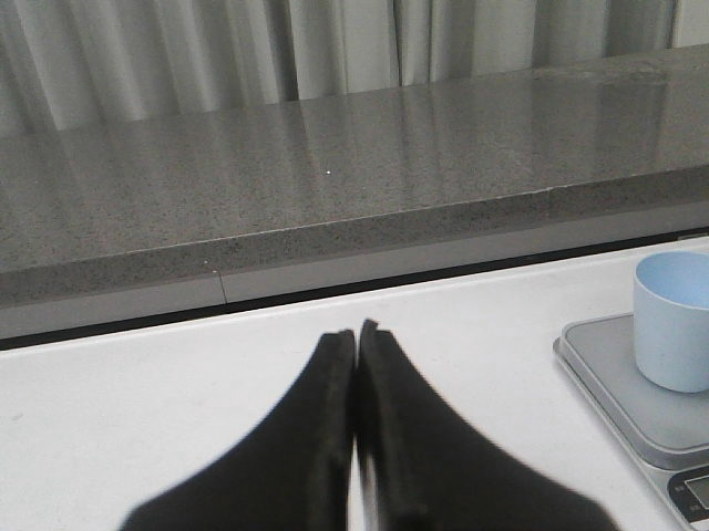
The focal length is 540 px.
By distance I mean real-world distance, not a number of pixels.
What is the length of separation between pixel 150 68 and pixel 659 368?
1.050 metres

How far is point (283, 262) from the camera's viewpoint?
596 millimetres

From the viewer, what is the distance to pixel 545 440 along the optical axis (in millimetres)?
418

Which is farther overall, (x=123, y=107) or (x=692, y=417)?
(x=123, y=107)

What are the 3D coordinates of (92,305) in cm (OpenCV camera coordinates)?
(-28.5, 7.0, 59.3)

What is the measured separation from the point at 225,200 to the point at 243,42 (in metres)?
0.572

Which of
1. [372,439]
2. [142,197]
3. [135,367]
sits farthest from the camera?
[142,197]

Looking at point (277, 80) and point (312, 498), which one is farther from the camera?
point (277, 80)

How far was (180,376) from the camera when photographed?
0.529 m

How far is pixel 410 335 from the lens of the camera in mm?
548

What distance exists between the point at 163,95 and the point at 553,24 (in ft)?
2.800

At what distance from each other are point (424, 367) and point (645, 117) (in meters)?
0.532

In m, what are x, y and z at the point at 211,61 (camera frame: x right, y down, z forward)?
(-0.291, -0.362, 1.100)

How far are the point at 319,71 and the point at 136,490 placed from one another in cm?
91.6

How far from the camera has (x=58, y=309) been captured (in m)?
0.590

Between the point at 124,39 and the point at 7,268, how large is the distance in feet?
2.111

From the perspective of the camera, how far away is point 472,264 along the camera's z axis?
2.081 ft

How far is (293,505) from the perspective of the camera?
0.062 m

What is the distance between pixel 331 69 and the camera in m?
1.160

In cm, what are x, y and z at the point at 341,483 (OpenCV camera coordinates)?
(-0.2, 3.5, 7.9)

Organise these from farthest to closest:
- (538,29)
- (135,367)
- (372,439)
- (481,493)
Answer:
(538,29)
(135,367)
(372,439)
(481,493)

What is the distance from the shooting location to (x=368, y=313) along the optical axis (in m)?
0.590

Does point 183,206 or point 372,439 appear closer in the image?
point 372,439
